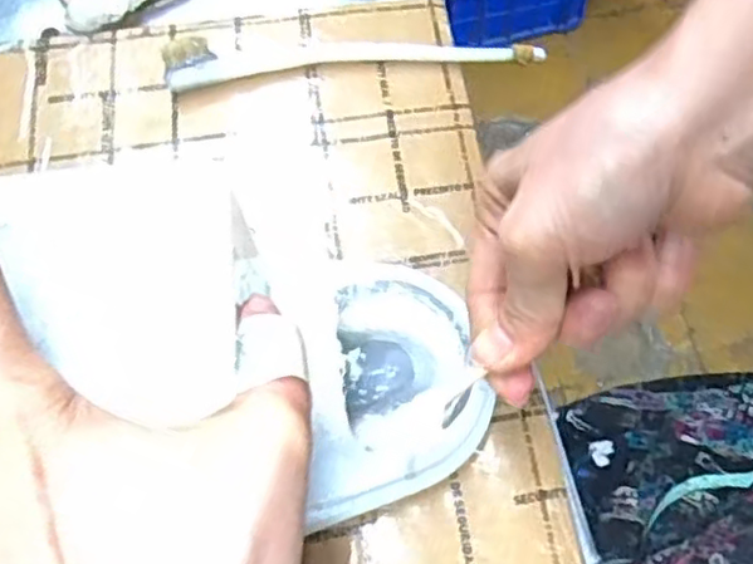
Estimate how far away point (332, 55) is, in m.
0.353
